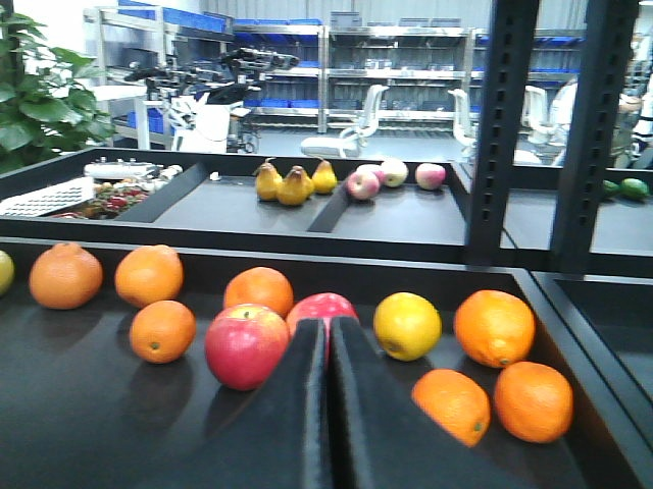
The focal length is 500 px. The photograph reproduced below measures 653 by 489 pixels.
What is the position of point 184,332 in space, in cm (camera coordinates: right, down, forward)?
(-16.9, 12.8, 61.6)

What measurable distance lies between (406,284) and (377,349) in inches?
5.60

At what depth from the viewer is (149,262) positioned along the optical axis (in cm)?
73.0

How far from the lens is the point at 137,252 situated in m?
0.75

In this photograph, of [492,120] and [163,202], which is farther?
[163,202]

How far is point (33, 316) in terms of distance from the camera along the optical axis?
727 millimetres

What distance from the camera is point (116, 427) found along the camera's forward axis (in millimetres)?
517

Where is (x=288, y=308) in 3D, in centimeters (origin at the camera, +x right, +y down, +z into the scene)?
(-4.8, 11.1, 69.2)

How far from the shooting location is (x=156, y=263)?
0.73 m

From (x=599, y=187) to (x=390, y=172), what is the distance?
0.77 m

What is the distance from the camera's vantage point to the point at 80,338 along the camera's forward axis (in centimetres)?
67.5

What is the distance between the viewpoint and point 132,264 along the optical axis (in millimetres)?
725

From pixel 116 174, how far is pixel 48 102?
1101 mm

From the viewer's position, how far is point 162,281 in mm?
729

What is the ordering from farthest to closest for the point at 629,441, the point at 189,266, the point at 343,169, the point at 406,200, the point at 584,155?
the point at 343,169 → the point at 406,200 → the point at 189,266 → the point at 584,155 → the point at 629,441

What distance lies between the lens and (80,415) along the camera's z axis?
0.53 metres

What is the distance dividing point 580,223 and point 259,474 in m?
0.78

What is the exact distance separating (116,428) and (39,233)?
54.8 cm

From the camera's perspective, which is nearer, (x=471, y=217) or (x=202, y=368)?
(x=202, y=368)

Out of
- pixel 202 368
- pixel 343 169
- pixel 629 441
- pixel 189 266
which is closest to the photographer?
pixel 629 441

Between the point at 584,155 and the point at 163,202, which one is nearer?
the point at 584,155

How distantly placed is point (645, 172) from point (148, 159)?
148.1 centimetres

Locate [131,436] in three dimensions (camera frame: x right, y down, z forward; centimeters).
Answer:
(-19.0, 20.7, 50.4)
